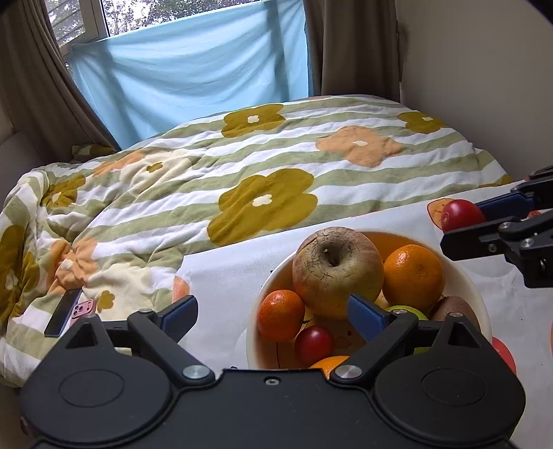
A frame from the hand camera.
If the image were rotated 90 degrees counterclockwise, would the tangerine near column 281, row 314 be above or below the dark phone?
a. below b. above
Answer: b. above
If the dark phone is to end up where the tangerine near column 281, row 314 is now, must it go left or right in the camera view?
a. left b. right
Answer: b. right
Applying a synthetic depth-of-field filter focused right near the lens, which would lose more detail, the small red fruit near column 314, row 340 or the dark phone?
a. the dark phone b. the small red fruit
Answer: a. the dark phone
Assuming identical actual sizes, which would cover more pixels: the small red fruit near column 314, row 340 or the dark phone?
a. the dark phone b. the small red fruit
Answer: b. the small red fruit
